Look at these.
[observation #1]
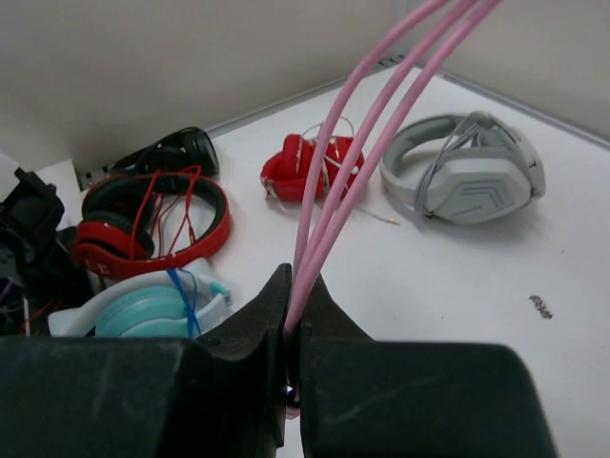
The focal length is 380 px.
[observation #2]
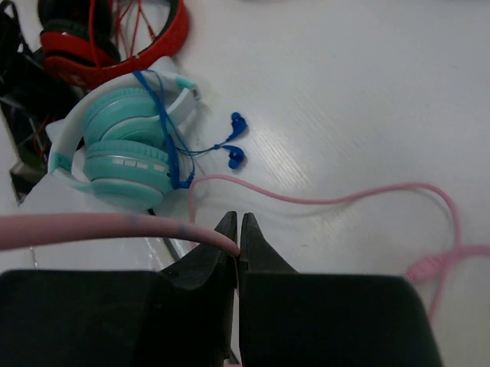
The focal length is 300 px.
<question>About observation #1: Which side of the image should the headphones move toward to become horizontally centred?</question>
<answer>left</answer>
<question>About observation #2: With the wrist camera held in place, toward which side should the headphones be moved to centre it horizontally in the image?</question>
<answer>right</answer>
